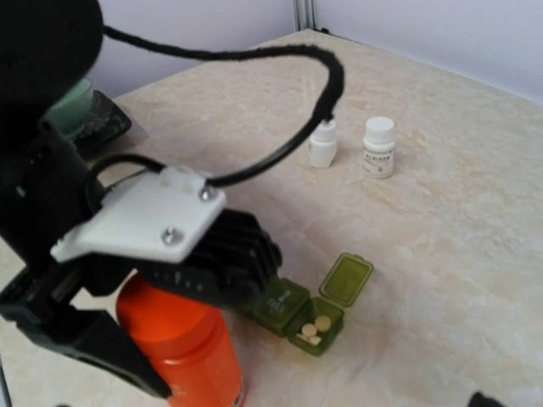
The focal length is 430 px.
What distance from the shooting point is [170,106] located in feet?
2.15

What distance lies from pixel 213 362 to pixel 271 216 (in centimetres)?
21.7

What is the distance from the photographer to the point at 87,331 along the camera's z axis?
0.18 metres

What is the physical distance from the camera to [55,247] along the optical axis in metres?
0.18

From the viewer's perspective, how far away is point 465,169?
1.476 feet

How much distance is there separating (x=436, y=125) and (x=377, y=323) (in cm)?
31.2

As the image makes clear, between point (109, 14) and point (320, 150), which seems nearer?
point (320, 150)

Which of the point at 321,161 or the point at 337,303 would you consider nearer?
the point at 337,303

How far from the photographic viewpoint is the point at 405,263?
1.174 ft

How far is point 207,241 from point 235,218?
14mm

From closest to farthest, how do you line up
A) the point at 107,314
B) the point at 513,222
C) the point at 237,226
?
the point at 237,226
the point at 107,314
the point at 513,222

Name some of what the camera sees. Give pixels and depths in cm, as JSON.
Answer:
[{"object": "orange bottle", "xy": [182, 348], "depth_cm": 20.5}, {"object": "containers", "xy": [305, 309], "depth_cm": 31.4}]

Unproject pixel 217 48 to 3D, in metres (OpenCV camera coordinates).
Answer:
(-0.100, -0.313, 0.844)

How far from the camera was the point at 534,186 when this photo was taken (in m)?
0.41

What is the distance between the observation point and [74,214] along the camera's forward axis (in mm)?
188

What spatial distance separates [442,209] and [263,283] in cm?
30.1

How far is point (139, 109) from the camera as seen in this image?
0.66 meters

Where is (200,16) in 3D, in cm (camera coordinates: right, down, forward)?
(-12.8, -36.0, 78.8)
